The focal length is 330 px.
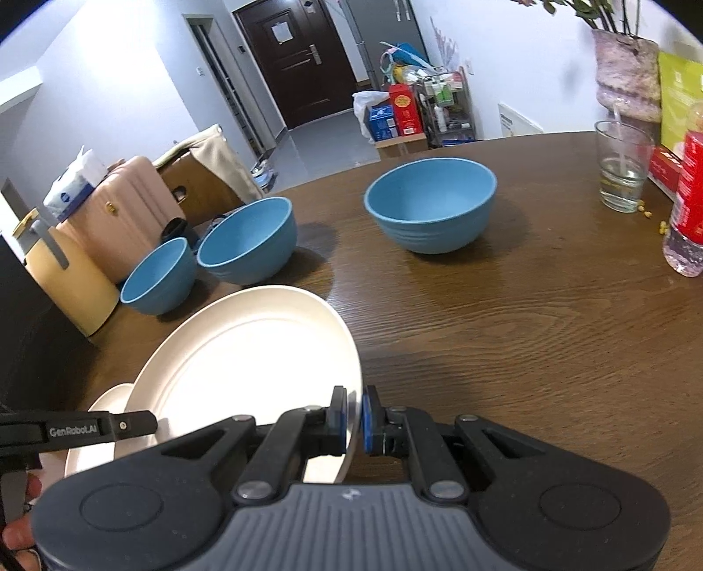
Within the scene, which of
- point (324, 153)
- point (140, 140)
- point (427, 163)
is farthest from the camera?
point (324, 153)

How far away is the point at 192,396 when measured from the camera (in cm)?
20.0

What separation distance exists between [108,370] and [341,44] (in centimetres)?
486.4

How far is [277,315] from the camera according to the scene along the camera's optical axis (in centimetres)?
21.2

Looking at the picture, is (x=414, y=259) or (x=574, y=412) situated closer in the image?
(x=574, y=412)

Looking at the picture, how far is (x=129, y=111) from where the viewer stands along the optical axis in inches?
76.19

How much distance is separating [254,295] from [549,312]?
0.843ft

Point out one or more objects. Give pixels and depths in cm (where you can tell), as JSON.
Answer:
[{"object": "drinking glass", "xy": [624, 169]}, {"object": "red-labelled bottle", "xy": [690, 211]}, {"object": "smaller cream plate", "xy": [101, 404]}, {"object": "large cream plate", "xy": [246, 360], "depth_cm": 20.4}]

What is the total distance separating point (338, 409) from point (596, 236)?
374mm

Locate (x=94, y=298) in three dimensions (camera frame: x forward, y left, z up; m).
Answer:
(0.544, 0.565, 0.037)

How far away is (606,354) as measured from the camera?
0.219 metres

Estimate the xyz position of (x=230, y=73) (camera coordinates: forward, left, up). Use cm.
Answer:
(303.8, 155.2, 304.8)

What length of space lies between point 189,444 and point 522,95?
4.427 ft

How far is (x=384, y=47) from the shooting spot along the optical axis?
2.123 metres

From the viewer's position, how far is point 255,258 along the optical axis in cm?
37.7

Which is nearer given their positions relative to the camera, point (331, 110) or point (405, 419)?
point (405, 419)

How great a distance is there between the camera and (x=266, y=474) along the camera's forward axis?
0.198 feet

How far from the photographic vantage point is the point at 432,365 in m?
0.277
